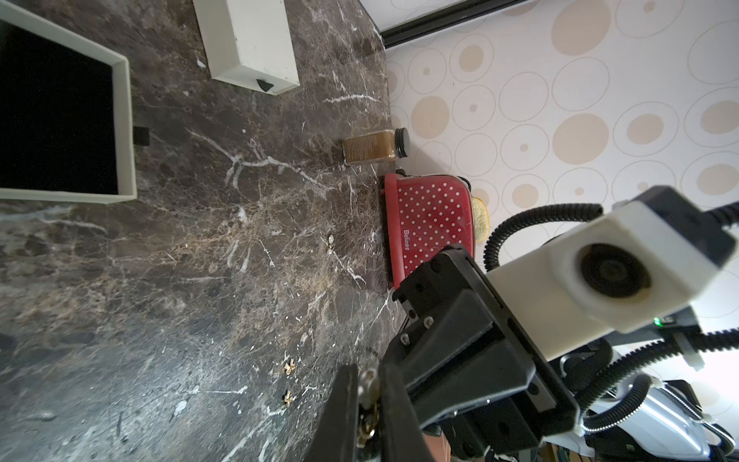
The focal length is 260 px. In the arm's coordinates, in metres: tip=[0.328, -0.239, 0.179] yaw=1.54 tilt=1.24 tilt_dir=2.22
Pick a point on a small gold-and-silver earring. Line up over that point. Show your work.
Small gold-and-silver earring: at (367, 400)
Where the gripper would land: (121, 337)
Gap right in the image: about -0.006 m (measured parallel to the ground, though from here the point appears right of the landing spot)
Gap up in the image: about -0.005 m
Image right, in the arm's axes = (cos(yaw), sin(yaw)) = (cos(1.54), sin(1.54)) = (0.031, 1.000)
Image up, in the arm's axes = (-sin(yaw), cos(yaw)) = (-1.000, 0.031)
Move = gap right * image right + gap up * image up = -0.006 * (0.031, 1.000) + (-0.005) * (-1.000, 0.031) = (0.005, -0.006) m
Target = tip + move = (0.328, -0.239) + (0.005, -0.006) = (0.333, -0.245) m
Distance to move = sqrt(0.005^2 + (-0.006)^2) = 0.008 m
Already lined up (within 0.02 m)? 0.008 < 0.02, so yes
